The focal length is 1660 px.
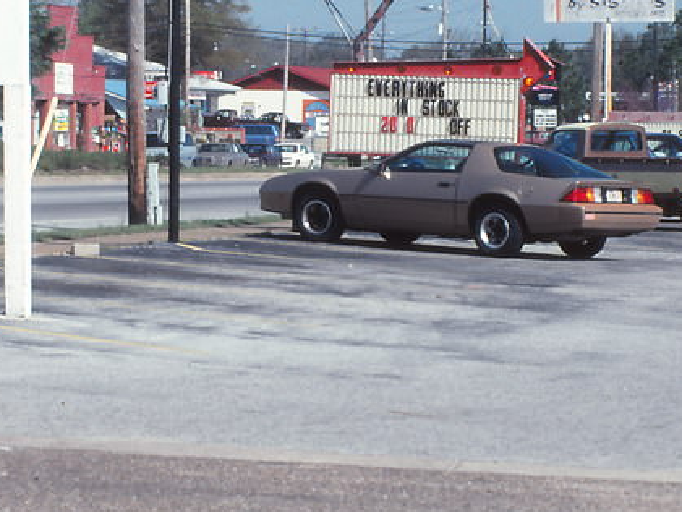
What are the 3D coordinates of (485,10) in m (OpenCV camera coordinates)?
(6.92, -11.77, 79.68)

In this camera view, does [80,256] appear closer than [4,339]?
No

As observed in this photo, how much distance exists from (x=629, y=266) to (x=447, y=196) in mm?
2593

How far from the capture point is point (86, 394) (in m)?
10.7

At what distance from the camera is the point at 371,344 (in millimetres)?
13386

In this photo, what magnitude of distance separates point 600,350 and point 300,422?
4.11 m

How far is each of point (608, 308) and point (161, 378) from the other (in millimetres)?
6308

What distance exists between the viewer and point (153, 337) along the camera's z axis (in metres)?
13.4

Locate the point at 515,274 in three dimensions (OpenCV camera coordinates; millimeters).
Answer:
(2059, 212, 19857)

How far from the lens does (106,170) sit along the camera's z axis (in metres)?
57.5

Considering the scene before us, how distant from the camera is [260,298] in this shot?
53.6 feet

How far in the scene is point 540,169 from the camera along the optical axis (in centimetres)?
2253

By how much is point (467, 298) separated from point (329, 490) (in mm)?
9059

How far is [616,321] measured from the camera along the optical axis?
50.3 ft

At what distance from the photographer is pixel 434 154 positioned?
913 inches

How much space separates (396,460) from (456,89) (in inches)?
1092

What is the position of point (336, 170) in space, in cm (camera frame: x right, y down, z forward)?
(-7, -123, 2408)

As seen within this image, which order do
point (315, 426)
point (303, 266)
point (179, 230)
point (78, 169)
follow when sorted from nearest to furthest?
1. point (315, 426)
2. point (303, 266)
3. point (179, 230)
4. point (78, 169)

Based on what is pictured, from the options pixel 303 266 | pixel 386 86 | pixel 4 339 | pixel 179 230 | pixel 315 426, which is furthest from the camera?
pixel 386 86

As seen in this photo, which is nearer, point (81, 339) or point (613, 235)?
point (81, 339)

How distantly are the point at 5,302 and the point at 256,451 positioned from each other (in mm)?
6065

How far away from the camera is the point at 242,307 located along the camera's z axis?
15634mm

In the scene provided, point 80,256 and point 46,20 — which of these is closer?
point 80,256
